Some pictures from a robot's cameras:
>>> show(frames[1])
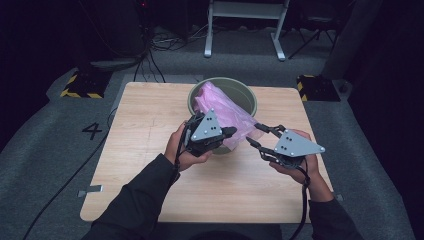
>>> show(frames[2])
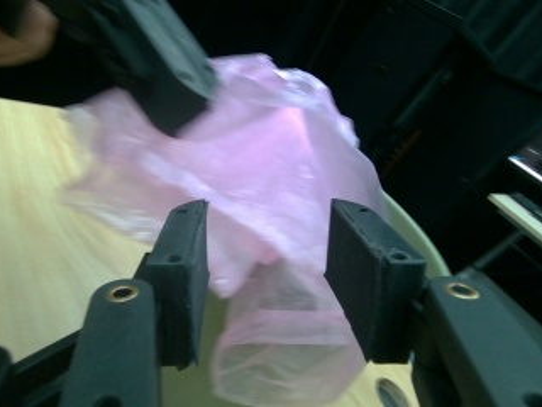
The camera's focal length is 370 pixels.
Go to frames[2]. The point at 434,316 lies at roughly 0.07 m from the camera.
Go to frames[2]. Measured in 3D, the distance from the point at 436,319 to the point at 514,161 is 1.91 m.
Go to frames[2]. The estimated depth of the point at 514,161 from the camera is 1.68 m.
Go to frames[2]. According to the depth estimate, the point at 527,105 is 1.57 m from the camera.
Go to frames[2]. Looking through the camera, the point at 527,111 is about 1.57 m away.
